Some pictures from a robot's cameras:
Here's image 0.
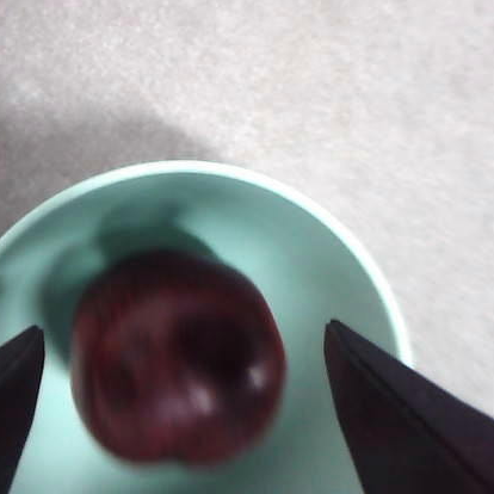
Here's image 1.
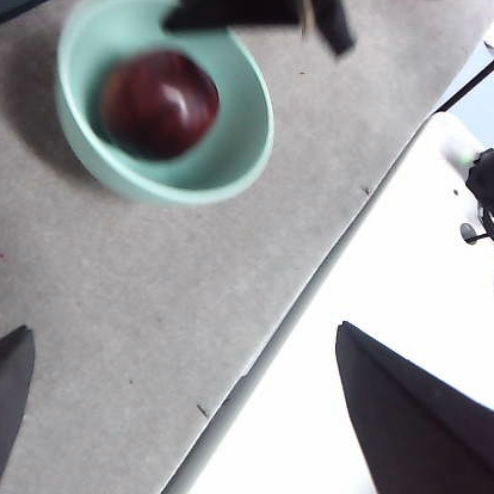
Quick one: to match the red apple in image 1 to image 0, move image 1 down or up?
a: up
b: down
b
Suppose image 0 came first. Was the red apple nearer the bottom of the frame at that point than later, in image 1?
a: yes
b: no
a
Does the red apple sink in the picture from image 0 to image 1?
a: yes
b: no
b
